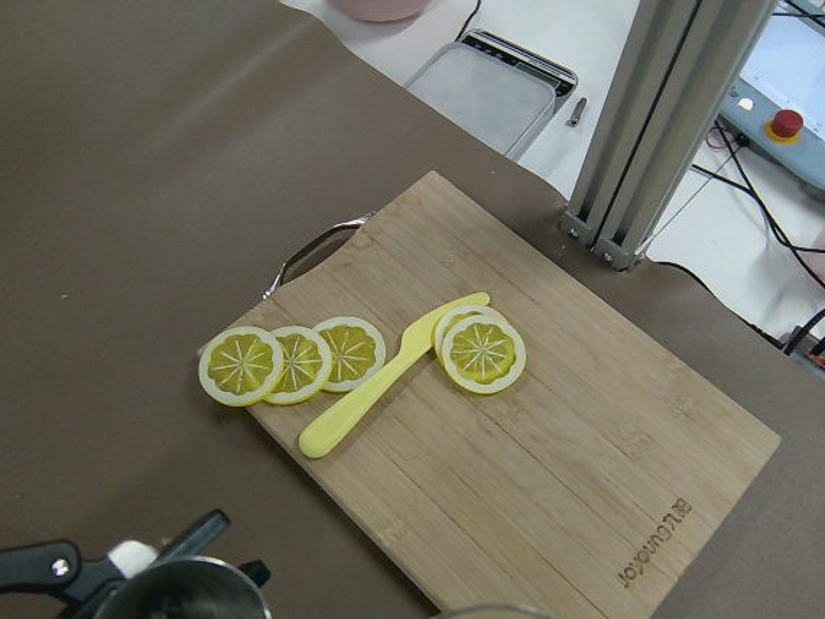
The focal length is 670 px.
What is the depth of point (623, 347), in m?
0.47
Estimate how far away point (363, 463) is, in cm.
42.9
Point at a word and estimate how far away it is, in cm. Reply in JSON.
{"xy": [663, 531], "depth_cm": 41.6}
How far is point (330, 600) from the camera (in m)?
0.41
